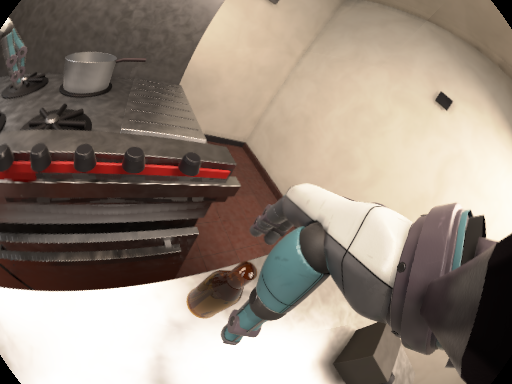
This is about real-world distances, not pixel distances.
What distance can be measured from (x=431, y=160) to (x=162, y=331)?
1.96 meters

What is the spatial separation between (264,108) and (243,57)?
90.1cm

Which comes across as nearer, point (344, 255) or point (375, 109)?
point (344, 255)

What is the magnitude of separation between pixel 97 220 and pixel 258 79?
94.11 inches

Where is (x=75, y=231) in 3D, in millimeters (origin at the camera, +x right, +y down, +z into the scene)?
(-632, 138, 406)

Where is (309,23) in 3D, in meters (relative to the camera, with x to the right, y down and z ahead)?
(0.708, -2.229, 1.614)

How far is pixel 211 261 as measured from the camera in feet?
4.23

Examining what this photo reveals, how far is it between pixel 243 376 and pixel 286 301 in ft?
1.07

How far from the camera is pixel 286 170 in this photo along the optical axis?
2307mm

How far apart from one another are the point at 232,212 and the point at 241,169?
2.692 feet

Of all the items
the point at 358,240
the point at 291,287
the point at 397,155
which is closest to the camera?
the point at 358,240

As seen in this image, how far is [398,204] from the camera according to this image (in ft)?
4.30

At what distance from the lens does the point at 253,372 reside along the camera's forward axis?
24.1 cm

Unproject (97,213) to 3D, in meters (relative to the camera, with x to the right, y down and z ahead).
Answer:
(-0.433, 0.059, 0.365)

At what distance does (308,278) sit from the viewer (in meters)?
0.09

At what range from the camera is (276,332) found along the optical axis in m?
0.34

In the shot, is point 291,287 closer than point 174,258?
Yes

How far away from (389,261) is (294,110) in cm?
244.1

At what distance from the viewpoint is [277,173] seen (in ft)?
7.94

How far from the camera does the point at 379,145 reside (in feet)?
4.72

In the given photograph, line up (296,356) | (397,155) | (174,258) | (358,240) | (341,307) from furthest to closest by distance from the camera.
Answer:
(397,155), (174,258), (341,307), (296,356), (358,240)

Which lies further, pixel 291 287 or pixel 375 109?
pixel 375 109

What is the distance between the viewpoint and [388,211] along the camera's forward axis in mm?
69
